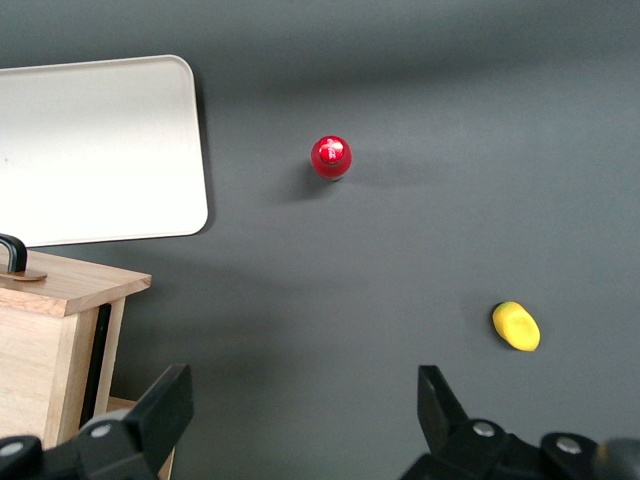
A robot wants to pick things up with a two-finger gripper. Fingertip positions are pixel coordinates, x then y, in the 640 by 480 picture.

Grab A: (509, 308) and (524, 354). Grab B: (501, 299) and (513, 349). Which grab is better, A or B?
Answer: B

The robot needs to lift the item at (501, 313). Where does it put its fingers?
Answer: [[509, 349], [511, 296]]

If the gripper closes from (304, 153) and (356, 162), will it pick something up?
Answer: Yes

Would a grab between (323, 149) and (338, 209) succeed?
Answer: No

